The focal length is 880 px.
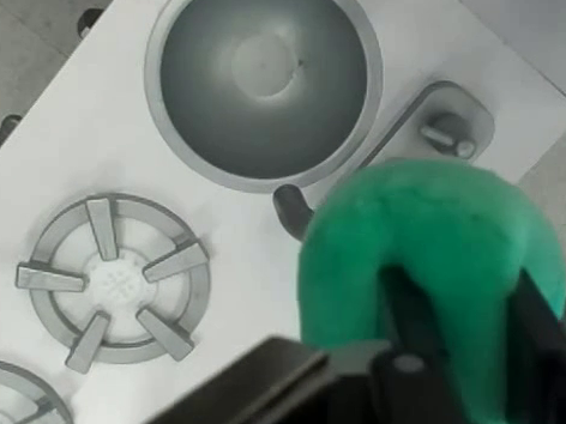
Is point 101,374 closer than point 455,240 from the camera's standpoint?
No

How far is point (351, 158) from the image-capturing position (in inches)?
24.57

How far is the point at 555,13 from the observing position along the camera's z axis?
1.195ft

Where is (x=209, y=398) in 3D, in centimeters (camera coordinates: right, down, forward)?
(-1.0, 2.6, 12.0)

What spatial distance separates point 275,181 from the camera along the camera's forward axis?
61.7cm

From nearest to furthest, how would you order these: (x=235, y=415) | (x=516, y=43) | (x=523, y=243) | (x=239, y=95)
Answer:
(x=235, y=415), (x=523, y=243), (x=516, y=43), (x=239, y=95)

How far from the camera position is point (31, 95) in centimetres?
106.9

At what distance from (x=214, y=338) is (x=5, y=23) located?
55.6cm

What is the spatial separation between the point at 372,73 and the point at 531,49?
0.377 ft

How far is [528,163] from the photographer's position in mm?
629

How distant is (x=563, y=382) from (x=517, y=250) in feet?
0.128

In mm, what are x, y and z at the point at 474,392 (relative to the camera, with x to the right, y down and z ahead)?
(35, 33, 159)

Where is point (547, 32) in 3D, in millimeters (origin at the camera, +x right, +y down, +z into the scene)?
(126, -85, 418)

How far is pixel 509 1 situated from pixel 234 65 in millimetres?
243

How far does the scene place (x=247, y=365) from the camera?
127 mm

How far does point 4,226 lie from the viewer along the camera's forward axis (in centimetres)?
64.3

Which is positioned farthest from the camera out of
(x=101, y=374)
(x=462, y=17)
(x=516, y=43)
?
(x=101, y=374)

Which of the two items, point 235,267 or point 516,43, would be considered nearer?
point 516,43

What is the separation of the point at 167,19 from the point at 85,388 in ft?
0.941

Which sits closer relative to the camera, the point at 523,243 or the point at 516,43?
the point at 523,243

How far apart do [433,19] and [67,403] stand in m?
0.395

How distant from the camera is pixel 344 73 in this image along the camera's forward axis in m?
0.612

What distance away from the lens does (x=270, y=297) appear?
663mm
